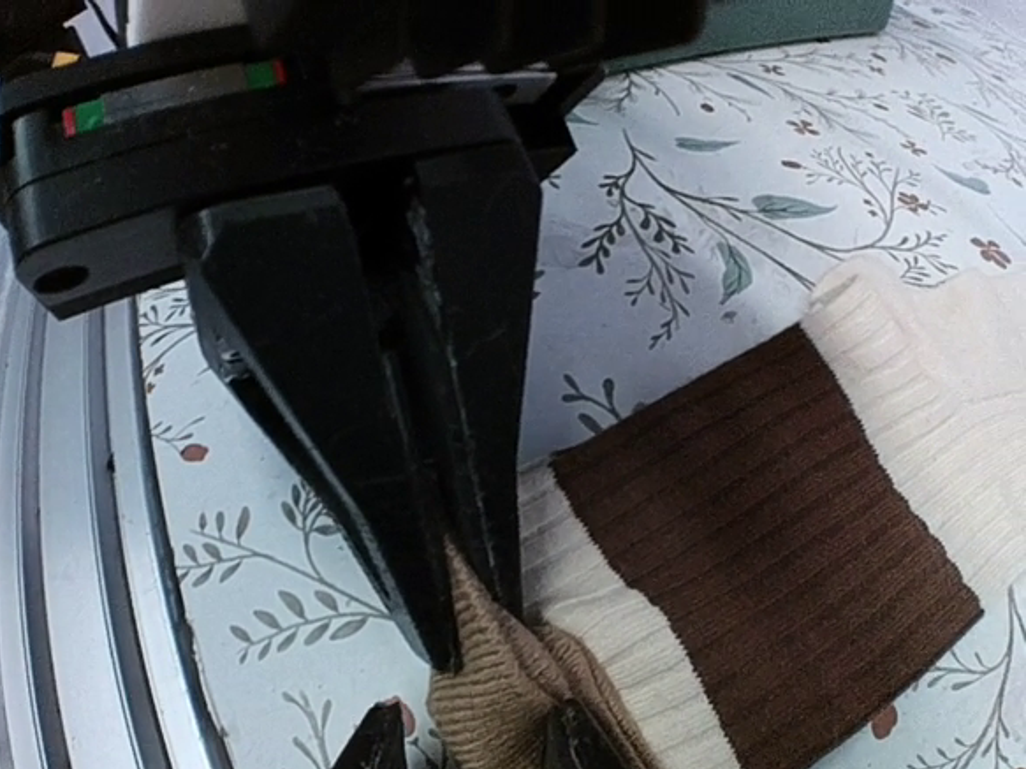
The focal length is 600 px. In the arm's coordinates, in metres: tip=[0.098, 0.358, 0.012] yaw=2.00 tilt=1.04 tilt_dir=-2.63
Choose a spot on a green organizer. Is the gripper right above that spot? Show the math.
Green organizer: at (738, 25)
Going straight down, the gripper lands at: (480, 727)
Gap right in the picture: about 0.139 m
Gap up in the picture: about 0.279 m
Picture right, in the arm's axes = (cos(yaw), sin(yaw)) = (cos(2.00), sin(2.00)) = (-0.416, 0.909)
Picture up, in the arm's axes = (-sin(yaw), cos(yaw)) = (-0.909, -0.416)
Move = gap right * picture right + gap up * picture up = 0.139 * (-0.416, 0.909) + 0.279 * (-0.909, -0.416) = (-0.311, 0.010) m
New position = tip + move = (0.098, 0.358) + (-0.311, 0.010) = (-0.213, 0.368) m
Length of the move = sqrt((-0.311)^2 + 0.010^2) = 0.311 m
Lined up (within 0.02 m)? 0.311 >= 0.02, so no
